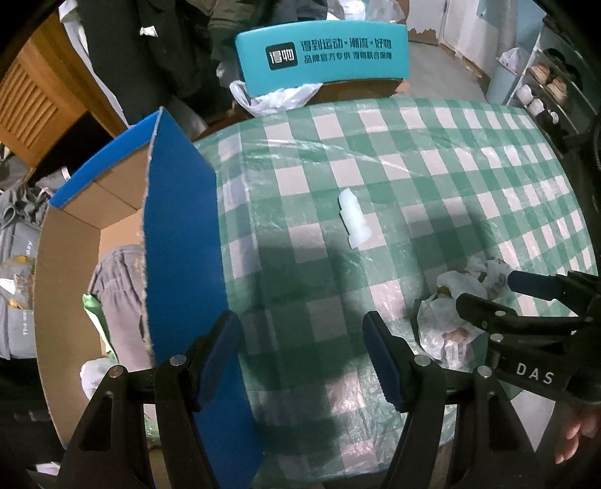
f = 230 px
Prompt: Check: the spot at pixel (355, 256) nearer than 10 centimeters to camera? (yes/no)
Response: No.

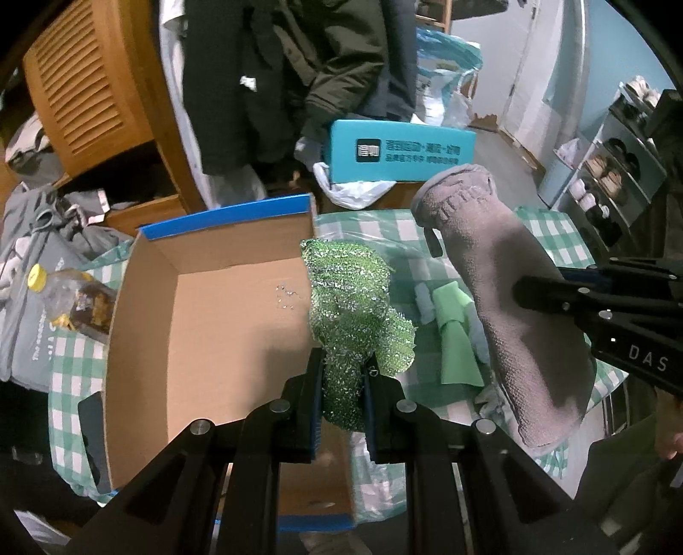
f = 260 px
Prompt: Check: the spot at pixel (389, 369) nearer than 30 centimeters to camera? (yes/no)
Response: Yes.

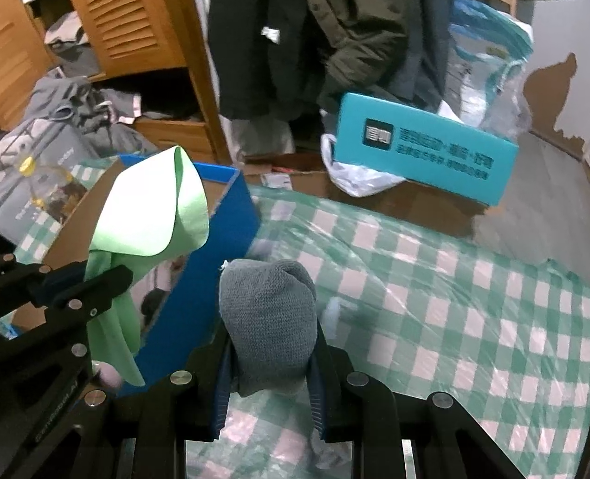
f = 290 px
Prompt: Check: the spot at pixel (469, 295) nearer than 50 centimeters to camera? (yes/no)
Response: Yes.

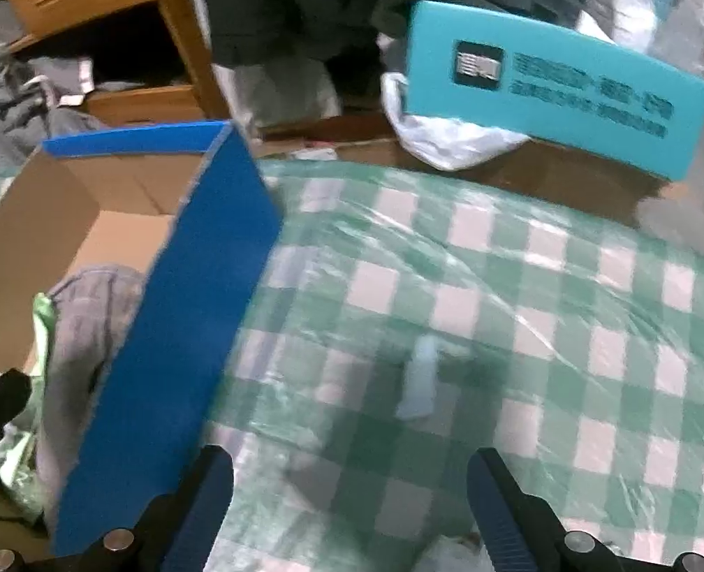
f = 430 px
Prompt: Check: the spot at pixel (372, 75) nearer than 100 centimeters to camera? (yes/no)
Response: Yes.

